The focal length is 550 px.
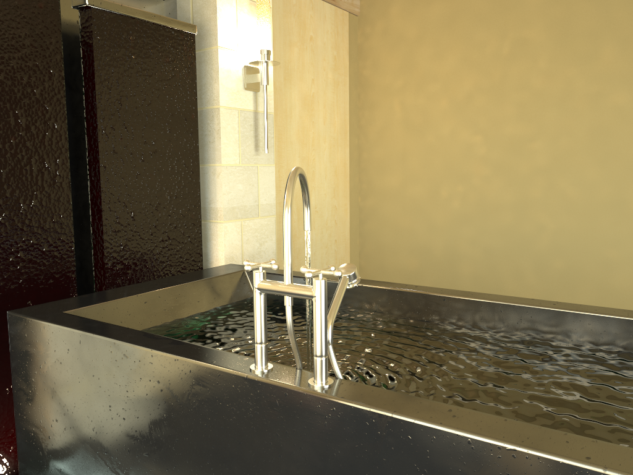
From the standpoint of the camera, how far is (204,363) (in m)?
1.29

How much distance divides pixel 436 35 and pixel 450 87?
430mm

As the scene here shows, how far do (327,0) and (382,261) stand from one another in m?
2.19

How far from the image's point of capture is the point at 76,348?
1.59m

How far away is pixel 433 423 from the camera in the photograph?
973mm

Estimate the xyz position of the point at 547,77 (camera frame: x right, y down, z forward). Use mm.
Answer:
(1650, -1083, 3918)

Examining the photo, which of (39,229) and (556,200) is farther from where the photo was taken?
(556,200)

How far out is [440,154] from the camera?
4415 mm

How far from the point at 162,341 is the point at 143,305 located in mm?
606

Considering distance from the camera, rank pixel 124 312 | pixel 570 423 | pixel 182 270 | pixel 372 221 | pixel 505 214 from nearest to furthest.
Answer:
1. pixel 570 423
2. pixel 124 312
3. pixel 182 270
4. pixel 505 214
5. pixel 372 221

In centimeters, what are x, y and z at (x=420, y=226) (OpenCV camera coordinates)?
(86, -2, 458)

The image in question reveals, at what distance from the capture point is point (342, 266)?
1.33 metres

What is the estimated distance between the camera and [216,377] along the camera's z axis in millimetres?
1275

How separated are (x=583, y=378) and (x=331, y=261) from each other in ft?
10.2

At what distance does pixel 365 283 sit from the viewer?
217cm

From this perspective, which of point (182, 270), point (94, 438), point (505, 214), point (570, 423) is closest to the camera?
point (570, 423)

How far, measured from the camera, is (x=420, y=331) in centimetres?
190

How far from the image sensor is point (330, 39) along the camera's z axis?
14.3 ft

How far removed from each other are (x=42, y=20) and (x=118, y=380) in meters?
1.47

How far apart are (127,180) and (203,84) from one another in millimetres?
785

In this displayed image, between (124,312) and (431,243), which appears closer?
(124,312)

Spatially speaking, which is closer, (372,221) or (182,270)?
(182,270)

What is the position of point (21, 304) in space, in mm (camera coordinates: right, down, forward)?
(-1139, 292, 2120)
